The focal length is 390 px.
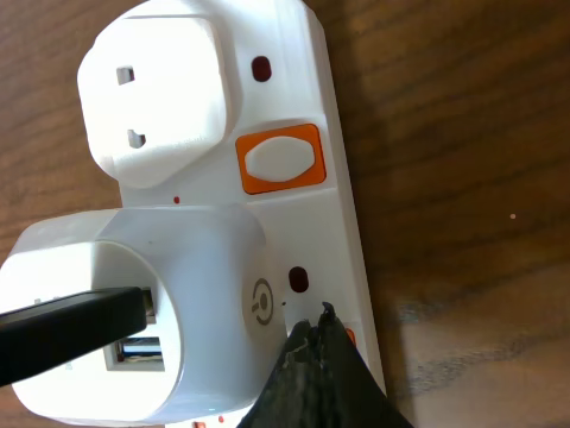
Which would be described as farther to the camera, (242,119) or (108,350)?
(242,119)

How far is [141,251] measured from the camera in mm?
75

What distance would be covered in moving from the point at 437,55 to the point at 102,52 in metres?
0.094

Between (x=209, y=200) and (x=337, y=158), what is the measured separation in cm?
3.7

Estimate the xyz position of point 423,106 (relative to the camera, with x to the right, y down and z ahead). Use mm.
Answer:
(39, -30, 107)

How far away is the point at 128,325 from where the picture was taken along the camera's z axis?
6.7 cm

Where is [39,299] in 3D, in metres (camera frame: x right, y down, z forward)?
(-0.053, 0.018, 0.085)

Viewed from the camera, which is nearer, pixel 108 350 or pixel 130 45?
pixel 108 350

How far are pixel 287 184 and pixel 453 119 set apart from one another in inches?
1.95

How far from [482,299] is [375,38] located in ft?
0.263

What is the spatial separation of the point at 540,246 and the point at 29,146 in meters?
0.191

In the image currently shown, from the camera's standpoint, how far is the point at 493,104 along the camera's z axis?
100mm

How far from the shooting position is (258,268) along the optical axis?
8.0cm

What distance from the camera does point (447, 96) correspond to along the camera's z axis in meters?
0.104

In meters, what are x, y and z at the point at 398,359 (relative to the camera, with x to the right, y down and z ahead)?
(0.035, 0.044, 0.115)

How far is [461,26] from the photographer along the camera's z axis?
102 millimetres

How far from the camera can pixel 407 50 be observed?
10.7 cm

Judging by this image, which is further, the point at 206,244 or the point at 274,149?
the point at 274,149

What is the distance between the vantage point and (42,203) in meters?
0.165

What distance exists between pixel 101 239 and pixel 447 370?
0.099 m

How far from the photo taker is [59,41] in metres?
0.154
